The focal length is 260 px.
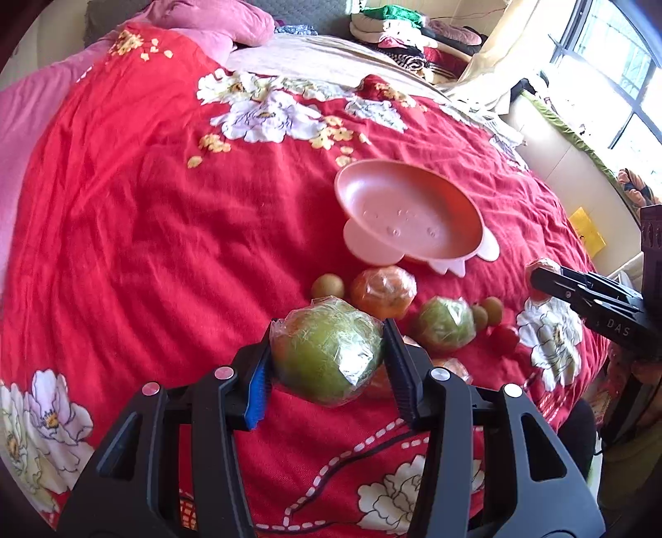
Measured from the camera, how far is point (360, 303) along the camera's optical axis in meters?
0.166

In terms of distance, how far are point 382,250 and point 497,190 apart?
29.6cm

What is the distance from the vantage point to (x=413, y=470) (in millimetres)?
113

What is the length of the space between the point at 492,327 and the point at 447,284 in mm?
60

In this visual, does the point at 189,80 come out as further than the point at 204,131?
Yes

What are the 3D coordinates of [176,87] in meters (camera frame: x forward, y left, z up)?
(0.250, 0.222, 0.256)

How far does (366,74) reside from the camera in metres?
0.611

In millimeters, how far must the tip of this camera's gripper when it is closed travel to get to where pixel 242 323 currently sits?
58

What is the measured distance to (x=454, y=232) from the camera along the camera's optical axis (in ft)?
0.781

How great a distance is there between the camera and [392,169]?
0.847ft

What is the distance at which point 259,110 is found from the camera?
11.53 inches

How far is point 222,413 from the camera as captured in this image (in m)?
0.058

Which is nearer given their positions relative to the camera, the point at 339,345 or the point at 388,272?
the point at 339,345

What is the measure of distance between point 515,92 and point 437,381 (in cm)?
212.9

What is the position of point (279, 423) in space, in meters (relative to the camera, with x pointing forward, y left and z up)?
(0.118, 0.028, -0.087)

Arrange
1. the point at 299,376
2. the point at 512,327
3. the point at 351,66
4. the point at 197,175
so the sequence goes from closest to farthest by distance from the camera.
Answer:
the point at 299,376 < the point at 512,327 < the point at 197,175 < the point at 351,66

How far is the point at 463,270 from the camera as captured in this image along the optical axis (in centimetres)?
18.4

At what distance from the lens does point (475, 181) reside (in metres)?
0.314

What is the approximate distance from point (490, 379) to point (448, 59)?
1891 millimetres

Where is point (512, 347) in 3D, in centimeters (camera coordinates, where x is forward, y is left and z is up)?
(17.6, -16.2, -7.3)

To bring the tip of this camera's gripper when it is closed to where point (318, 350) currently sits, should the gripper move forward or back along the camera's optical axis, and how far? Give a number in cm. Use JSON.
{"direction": "back", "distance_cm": 4.6}

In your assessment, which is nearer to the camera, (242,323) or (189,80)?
(242,323)

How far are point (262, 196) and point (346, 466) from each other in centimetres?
20.8

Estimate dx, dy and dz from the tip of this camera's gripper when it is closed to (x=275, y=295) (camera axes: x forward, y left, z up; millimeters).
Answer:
(37, 37, 14)

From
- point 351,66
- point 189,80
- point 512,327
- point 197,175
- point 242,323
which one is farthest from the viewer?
point 351,66

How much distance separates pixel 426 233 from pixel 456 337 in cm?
11.1

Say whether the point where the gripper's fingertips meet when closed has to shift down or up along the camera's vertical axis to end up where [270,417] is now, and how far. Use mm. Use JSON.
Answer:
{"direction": "down", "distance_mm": 49}
